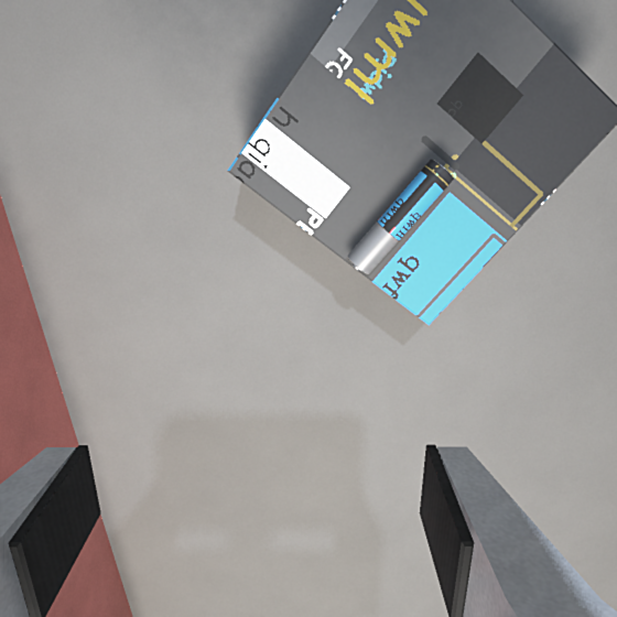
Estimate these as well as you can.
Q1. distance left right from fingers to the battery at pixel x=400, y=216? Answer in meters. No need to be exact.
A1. right: 0.04 m

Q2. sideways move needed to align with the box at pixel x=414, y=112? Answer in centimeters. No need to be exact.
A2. right: 5 cm

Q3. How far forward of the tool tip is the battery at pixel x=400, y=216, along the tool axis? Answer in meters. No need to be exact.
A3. 0.09 m

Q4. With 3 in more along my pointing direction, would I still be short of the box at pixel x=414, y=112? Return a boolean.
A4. true

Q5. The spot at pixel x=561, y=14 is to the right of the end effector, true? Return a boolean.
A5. true

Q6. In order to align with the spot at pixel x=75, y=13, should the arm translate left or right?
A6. left

